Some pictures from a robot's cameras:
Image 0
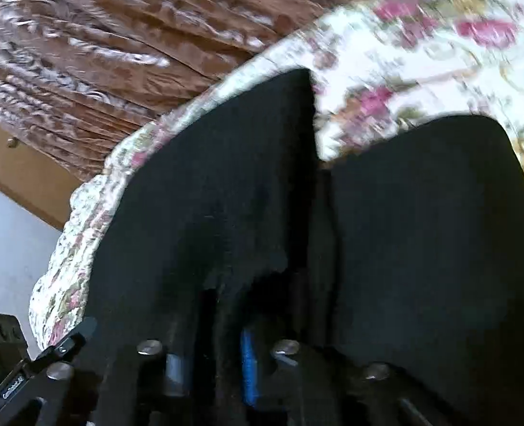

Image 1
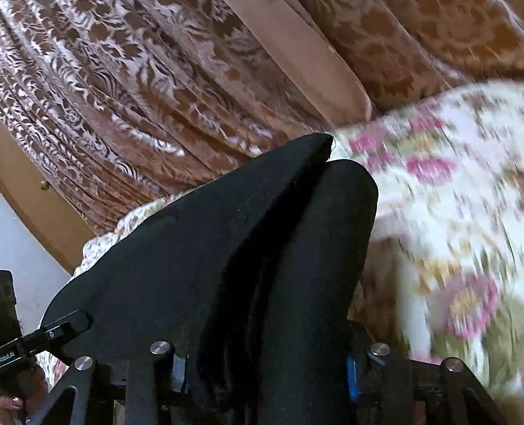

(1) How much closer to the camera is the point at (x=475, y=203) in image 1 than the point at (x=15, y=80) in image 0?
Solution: 0.338 m
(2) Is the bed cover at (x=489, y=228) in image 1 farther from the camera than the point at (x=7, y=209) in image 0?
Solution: nope
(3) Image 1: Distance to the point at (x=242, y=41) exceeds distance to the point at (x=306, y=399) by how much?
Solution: 0.402 m
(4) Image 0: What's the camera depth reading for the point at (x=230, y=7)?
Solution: 0.428 m
